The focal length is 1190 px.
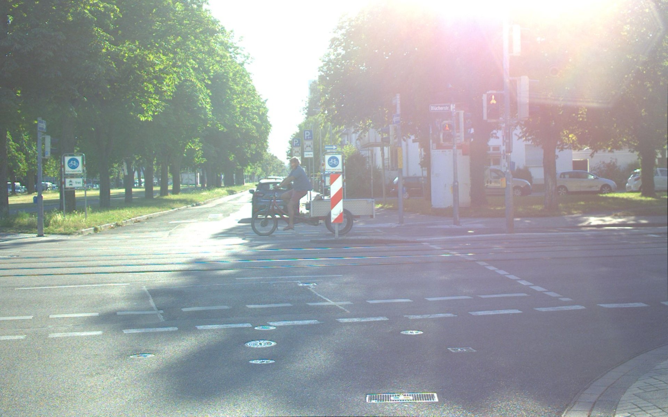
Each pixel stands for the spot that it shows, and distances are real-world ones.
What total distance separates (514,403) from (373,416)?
1.06 meters

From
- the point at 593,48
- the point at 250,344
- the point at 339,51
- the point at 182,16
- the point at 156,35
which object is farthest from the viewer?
the point at 339,51

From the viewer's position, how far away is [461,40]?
37764mm

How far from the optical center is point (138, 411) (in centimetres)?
787

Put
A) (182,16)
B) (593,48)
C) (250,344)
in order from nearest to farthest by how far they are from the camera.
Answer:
1. (250,344)
2. (593,48)
3. (182,16)

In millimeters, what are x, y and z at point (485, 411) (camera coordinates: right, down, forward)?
(1010, 1354, 7833)

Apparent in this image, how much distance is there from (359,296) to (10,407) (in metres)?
6.64

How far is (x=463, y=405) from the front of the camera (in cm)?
797

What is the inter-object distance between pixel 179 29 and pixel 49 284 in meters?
32.7

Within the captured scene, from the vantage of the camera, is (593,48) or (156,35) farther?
(156,35)

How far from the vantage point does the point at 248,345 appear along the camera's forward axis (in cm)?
1059

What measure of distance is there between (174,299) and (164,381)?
5.20m

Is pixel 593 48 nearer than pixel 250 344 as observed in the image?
No

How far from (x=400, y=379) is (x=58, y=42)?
29.8 metres

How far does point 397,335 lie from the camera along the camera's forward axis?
1116 cm

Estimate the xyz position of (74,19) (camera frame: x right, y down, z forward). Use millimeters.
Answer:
(-8121, -5777, 37603)

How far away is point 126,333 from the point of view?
11631 millimetres

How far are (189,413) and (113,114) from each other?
52.6m

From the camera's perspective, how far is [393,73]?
45568 mm

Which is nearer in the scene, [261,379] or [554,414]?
[554,414]

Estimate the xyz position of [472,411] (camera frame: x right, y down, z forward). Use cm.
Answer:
(91, 135, 776)

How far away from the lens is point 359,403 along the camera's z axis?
8.05 meters

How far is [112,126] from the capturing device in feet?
198
